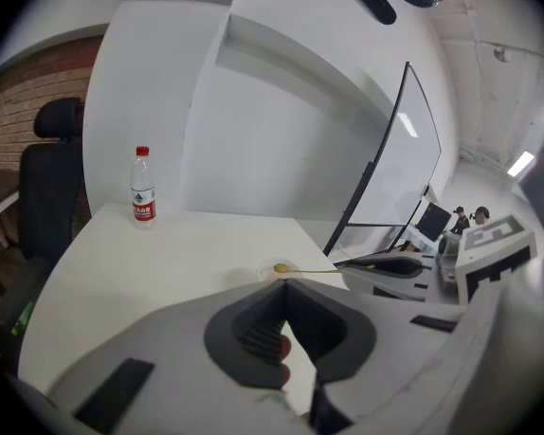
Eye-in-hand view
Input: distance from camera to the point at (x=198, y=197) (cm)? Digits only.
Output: 64.0
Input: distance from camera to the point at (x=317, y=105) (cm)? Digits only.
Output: 58.7
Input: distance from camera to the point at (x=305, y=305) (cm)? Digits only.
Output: 8.1
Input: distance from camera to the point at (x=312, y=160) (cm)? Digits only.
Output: 74.8
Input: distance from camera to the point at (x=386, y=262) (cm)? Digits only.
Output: 13.6
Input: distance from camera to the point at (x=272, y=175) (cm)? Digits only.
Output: 72.1
